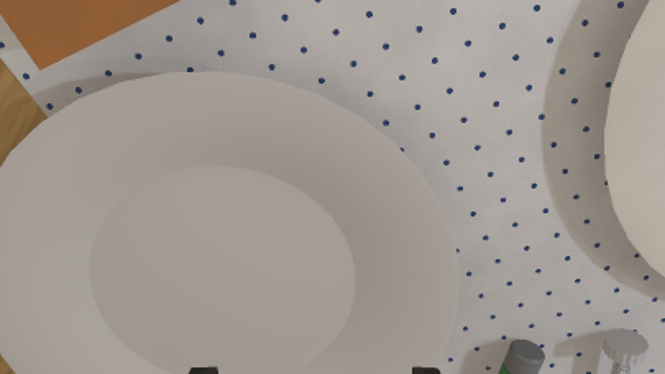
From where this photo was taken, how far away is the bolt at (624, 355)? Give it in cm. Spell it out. Thirty-three centimetres.
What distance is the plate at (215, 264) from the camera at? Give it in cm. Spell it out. Thirty-two centimetres.
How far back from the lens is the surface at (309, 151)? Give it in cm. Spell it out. Twenty-eight centimetres.
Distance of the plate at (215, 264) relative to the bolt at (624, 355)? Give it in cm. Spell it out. Nineteen centimetres.
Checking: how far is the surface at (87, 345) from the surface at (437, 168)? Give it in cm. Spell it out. Seventeen centimetres.
